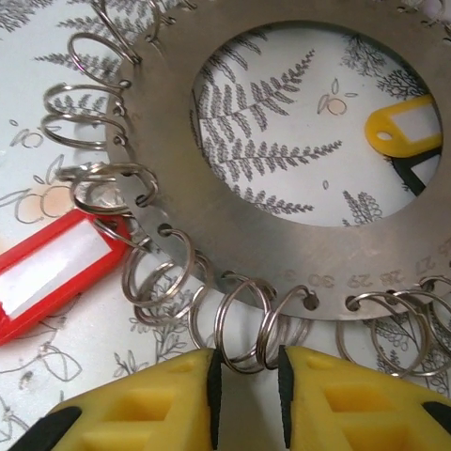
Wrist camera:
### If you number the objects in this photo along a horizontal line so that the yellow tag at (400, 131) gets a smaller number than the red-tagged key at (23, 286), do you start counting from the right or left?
right

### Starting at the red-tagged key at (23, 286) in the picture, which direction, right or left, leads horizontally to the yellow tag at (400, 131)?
right

